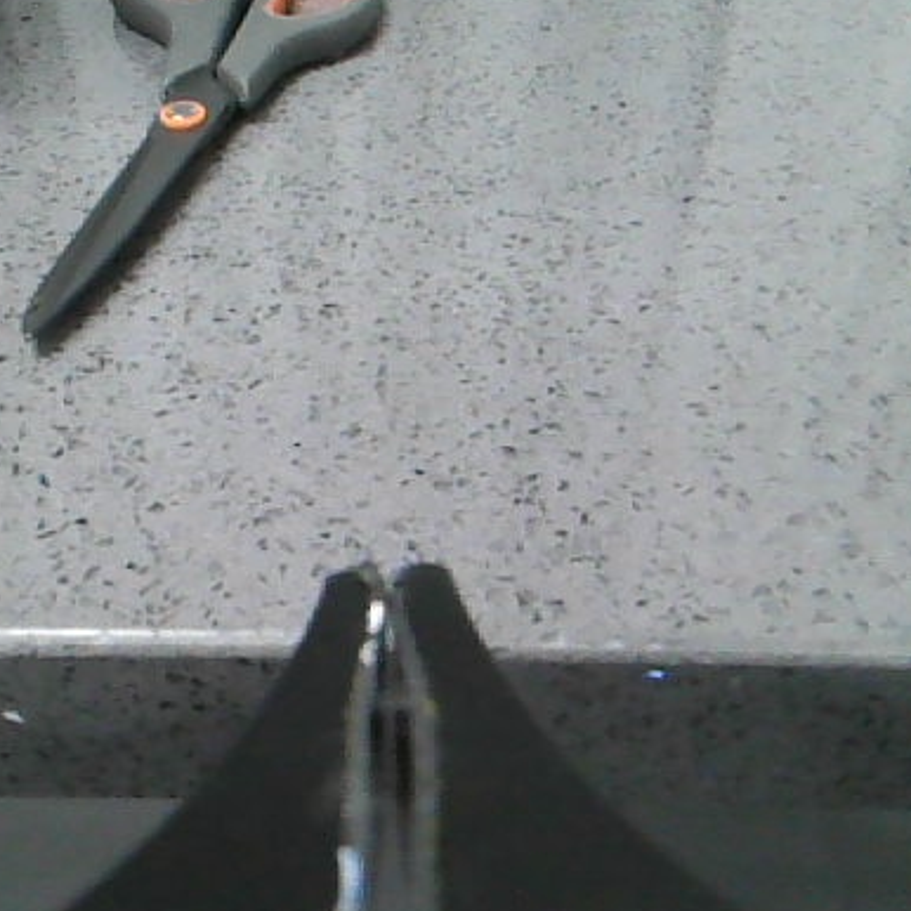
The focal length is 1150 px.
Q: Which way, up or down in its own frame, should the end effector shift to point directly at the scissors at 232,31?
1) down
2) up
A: 2
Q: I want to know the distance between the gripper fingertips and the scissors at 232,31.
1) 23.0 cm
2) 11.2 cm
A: 1
